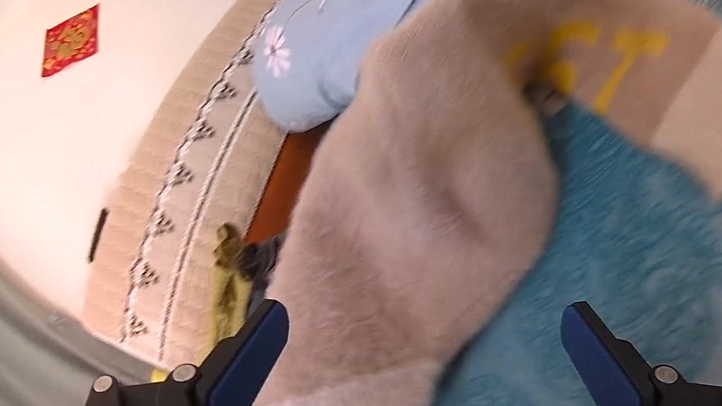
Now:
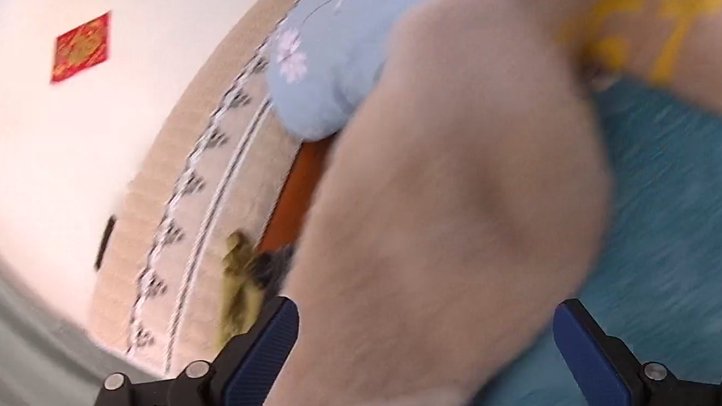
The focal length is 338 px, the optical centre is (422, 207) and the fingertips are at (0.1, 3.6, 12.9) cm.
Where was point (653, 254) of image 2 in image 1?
[573, 270]
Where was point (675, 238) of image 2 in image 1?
[593, 259]
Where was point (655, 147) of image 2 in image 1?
[588, 174]
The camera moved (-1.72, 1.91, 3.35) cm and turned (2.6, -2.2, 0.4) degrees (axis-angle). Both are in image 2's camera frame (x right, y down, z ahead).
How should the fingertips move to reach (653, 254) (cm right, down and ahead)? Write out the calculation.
Same point in image 1: (573, 270)
Lens distortion: too large to triangulate
Depth by eye ≈ 12.4 cm
Right of the camera ≈ 10.3 cm
Down from the camera ≈ 2.1 cm
Offset = (right, down, depth) - fingertips = (10.3, 2.1, 12.4) - (0.1, 3.6, 12.9) = (10.2, -1.5, -0.5) cm
Between the fingers? no
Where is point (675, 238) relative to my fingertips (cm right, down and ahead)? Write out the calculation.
Same point in image 1: (593, 259)
Lens distortion: too large to triangulate
Depth by eye ≈ 11.6 cm
Right of the camera ≈ 11.0 cm
Down from the camera ≈ 1.4 cm
Offset = (right, down, depth) - fingertips = (11.0, 1.4, 11.6) - (0.1, 3.6, 12.9) = (10.9, -2.2, -1.3) cm
Between the fingers? no
